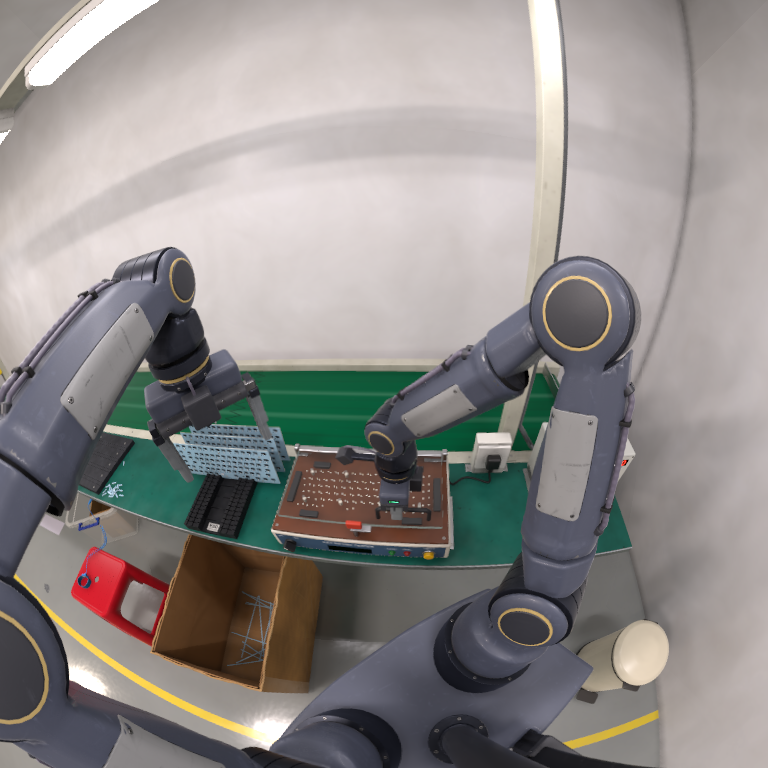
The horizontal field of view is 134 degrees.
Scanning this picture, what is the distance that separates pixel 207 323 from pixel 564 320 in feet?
4.982

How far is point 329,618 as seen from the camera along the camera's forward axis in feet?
3.755

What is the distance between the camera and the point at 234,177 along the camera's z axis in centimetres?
96.5

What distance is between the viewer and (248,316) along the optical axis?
1.335 metres

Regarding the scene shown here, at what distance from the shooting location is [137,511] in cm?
75.7

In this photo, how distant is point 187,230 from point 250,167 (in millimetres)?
395

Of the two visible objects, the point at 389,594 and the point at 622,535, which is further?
the point at 389,594

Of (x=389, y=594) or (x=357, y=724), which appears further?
(x=389, y=594)

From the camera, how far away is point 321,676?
0.930 m

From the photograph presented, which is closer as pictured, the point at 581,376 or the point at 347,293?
the point at 581,376

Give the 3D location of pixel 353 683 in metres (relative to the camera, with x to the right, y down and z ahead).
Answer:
(-0.047, 0.466, 0.360)

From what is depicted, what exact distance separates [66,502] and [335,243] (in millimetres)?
1156

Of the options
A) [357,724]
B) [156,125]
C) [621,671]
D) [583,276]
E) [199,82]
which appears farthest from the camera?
[156,125]

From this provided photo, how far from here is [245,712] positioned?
759mm

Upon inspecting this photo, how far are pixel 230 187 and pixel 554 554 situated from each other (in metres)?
1.378

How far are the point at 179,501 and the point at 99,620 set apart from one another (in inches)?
50.82

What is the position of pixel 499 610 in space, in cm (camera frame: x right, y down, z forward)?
(13.3, 26.2, 30.1)

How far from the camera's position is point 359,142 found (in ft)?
2.893

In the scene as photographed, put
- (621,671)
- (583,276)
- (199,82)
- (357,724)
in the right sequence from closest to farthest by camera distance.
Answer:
(583,276)
(357,724)
(621,671)
(199,82)

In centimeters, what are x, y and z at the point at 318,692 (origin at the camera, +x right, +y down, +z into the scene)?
(-25.8, 121.4, 87.1)

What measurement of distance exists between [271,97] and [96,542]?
97.54 inches

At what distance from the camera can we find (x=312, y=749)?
0.691ft

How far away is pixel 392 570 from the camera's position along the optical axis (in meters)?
1.324
